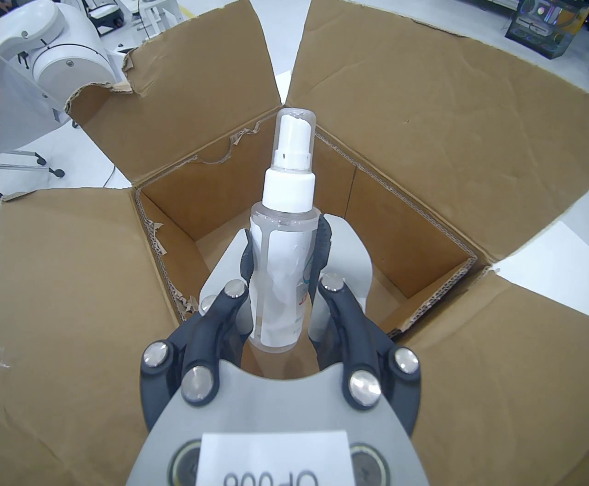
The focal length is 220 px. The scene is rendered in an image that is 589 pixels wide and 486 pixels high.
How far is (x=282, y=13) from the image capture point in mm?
2411

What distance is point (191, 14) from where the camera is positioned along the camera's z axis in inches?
104.57

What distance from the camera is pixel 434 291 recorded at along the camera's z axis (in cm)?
18.2

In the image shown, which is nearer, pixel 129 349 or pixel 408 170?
pixel 129 349

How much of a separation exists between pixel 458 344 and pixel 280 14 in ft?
11.472

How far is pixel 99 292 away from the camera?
176mm

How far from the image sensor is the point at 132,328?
16.8 cm

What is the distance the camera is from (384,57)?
0.185 m

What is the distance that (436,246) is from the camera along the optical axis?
0.201 metres

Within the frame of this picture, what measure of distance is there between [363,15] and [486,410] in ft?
1.005

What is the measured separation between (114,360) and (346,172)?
0.277 meters

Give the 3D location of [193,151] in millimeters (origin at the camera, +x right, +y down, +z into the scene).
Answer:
(-119, -113, 289)

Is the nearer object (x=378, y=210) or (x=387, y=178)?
(x=387, y=178)

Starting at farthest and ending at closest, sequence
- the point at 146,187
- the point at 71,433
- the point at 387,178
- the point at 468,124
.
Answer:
the point at 146,187, the point at 387,178, the point at 468,124, the point at 71,433

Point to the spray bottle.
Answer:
(285, 258)

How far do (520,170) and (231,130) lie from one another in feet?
0.982

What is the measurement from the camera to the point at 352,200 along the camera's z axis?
0.288m

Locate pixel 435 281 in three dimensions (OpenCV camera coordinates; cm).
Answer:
(16.3, 4.7, 23.1)
